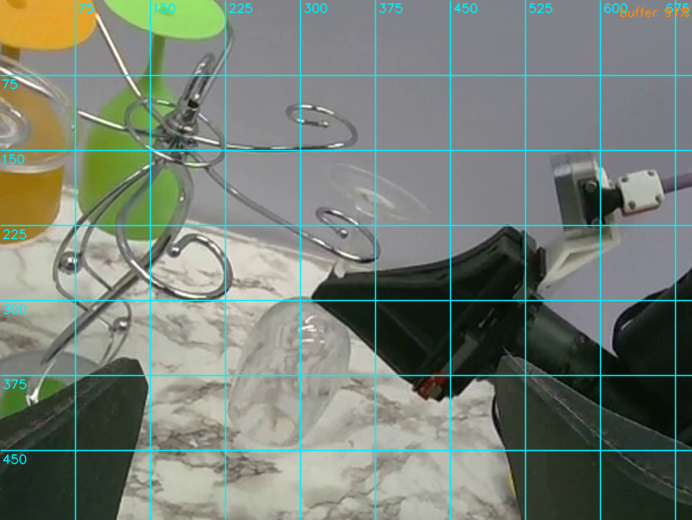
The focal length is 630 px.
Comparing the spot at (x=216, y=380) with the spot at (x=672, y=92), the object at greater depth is the spot at (x=672, y=92).
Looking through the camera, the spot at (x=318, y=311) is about 39 cm away.
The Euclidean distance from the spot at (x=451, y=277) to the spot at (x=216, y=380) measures 38 cm.
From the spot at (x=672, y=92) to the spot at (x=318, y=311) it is 68 cm.
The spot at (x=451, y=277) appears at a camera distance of 35 cm.
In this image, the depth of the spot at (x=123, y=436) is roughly 13 cm.
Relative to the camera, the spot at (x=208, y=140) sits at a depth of 35 cm.
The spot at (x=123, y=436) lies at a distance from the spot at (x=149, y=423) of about 48 cm.
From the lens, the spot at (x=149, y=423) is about 58 cm away.
